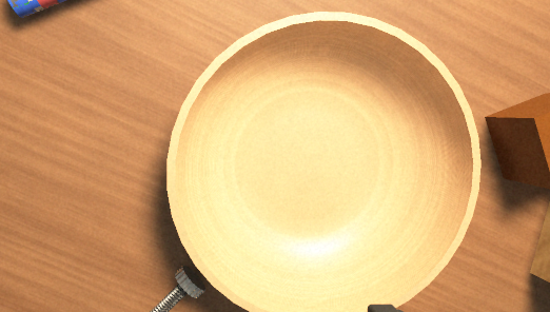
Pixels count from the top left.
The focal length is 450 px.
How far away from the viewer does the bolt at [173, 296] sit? roughly 18.7cm
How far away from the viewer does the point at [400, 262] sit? roughly 18.9cm
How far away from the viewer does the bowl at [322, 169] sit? roughly 19.8cm
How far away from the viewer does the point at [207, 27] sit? roughly 18.7cm
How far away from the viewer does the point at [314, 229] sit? roughly 20.0cm
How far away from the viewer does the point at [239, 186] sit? roughly 19.2cm
